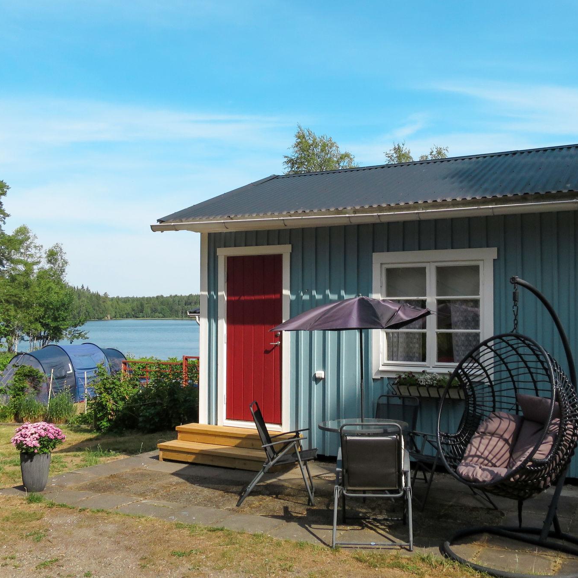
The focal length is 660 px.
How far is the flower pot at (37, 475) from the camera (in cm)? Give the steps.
Edges: (35, 454), (35, 492)
Actual span ≈ 34.9 cm
Span in the image = 492 − 454 = 38 px
Depth = focal length × actual span / span in the image = 660 × 34.9 / 38 = 606.2 cm
